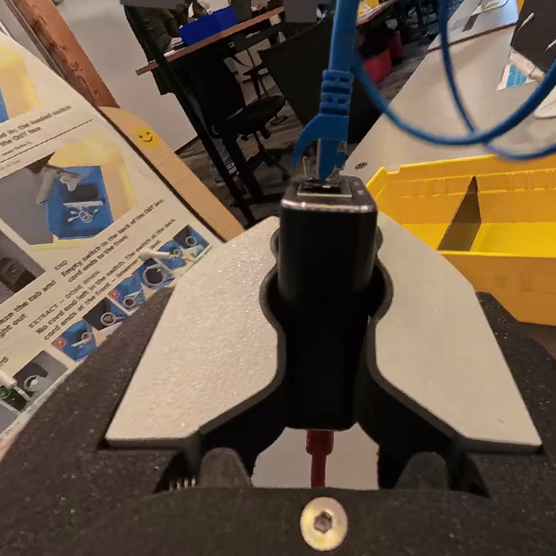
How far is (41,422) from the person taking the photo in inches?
2.84

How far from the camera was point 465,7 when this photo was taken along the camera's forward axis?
2.120m

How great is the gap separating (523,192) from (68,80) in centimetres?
304.6

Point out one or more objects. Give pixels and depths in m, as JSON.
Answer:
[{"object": "yellow bin", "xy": [516, 234], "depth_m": 0.496}]

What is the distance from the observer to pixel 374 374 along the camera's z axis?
73 mm

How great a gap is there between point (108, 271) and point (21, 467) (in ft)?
1.112

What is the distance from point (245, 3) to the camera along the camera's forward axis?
8.617 feet

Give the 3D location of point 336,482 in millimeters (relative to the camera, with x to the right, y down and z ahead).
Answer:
(58, 179, 365)

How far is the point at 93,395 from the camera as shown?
0.076 m

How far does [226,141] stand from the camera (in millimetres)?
2709

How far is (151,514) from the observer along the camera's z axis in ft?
0.181

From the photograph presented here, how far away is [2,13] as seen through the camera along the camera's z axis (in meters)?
3.976

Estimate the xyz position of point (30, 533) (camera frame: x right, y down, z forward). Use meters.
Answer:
(-0.031, 0.032, 0.059)
